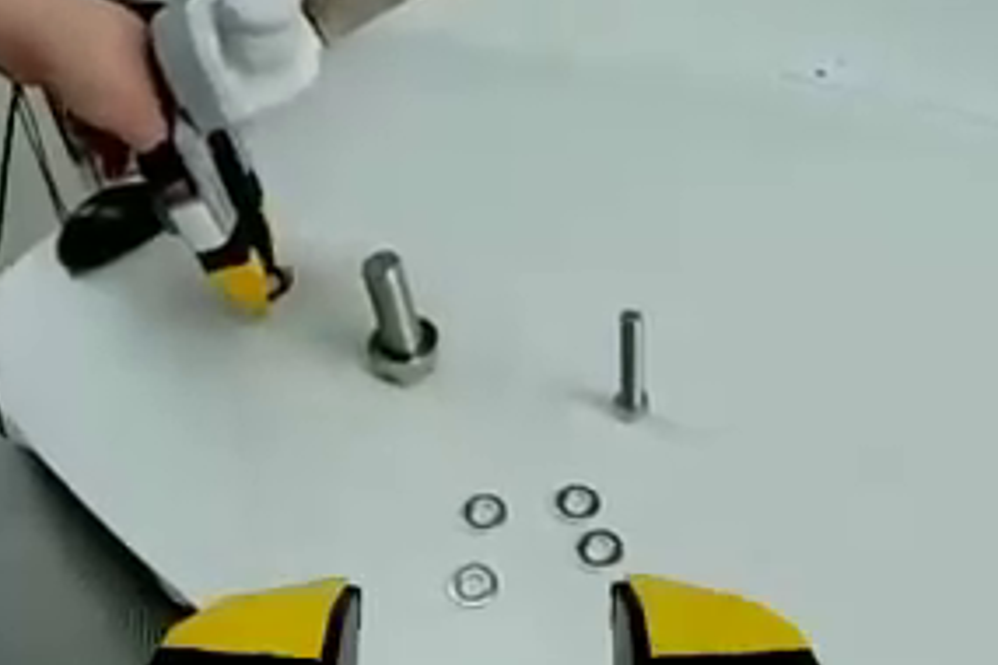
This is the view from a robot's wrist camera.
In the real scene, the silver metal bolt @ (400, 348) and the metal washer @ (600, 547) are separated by fourteen centimetres, point to point.
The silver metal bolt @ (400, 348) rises six centimetres from the table.
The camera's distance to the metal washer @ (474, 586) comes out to twenty-eight centimetres.
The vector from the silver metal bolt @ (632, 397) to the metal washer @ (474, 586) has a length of eleven centimetres.
